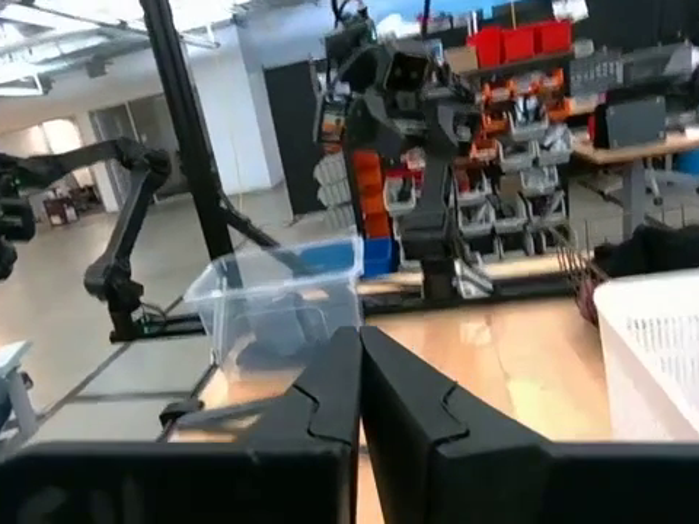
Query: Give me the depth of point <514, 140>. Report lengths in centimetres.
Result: around 223.1cm
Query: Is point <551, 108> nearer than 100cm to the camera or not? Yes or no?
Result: no
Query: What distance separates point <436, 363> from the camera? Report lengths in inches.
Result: around 25.8in
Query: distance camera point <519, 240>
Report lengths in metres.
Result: around 2.388m
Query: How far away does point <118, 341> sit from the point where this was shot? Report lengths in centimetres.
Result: around 88.9cm
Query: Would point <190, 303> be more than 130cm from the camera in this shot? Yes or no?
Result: no
